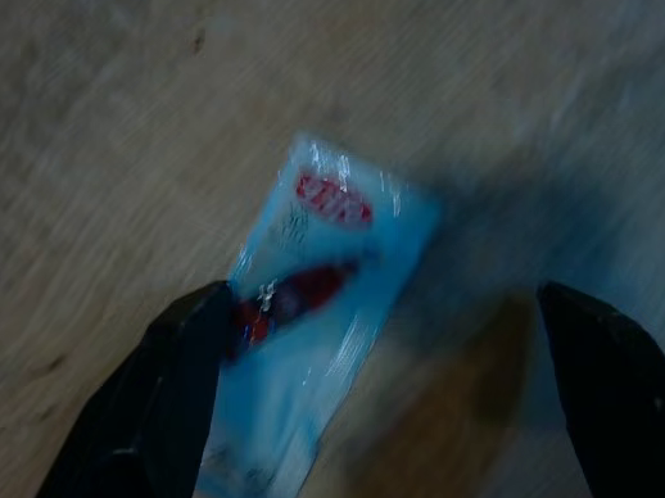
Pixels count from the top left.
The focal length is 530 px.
[request] Estimate, in the real 3D scene, the distance from the spot at pixel (x=102, y=171) to the spot at pixel (x=369, y=31). In centimetres, please. Leave out the unit.
[reply] 7.0
[request] From where this photo was taken, how far away is the spot at pixel (x=57, y=202), in centimetres? Leave out the unit.
[reply] 12.1
[request] Give me the depth of the spot at pixel (x=423, y=399). In centimetres, please. Leave out the unit.
[reply] 11.3
[request] Distance, the sachet seen at (x=312, y=294) to the spot at pixel (x=184, y=137), in centimetres? Leave out the unit.
[reply] 4.8
[request] Tell me if the sachet seen at (x=312, y=294) is nearer to the camera than 20 centimetres. Answer yes or no.
[reply] Yes
[request] distance from camera to the spot at pixel (x=34, y=347), in centimetres? Leave out the unit.
[reply] 11.9
[request] Need depth of the spot at pixel (x=62, y=186) from the camera. In centimetres, please. Leave out the unit.
[reply] 12.2
[request] What's the z-distance of the spot at pixel (x=184, y=137) from the camera, in centimetres? Leave out the unit.
[reply] 12.1
